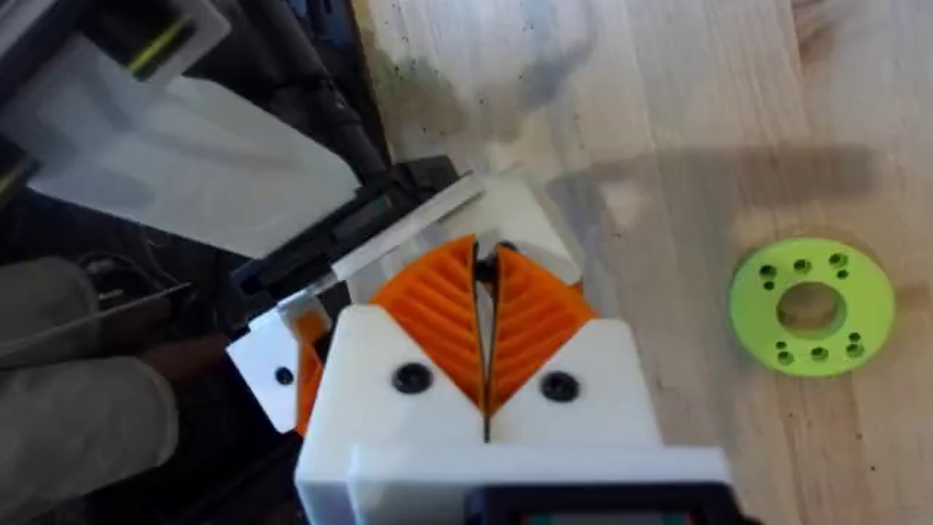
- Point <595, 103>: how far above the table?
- 0.0 centimetres.
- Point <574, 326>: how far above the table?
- 25.7 centimetres.
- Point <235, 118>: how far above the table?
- 24.5 centimetres.
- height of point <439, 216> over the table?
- 19.4 centimetres.
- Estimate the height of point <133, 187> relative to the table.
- 26.4 centimetres.
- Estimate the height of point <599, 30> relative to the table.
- 0.0 centimetres.
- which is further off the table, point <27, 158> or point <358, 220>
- Point <27, 158>.
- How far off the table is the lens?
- 39.0 centimetres.
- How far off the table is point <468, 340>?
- 27.3 centimetres.
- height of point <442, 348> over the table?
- 27.7 centimetres.
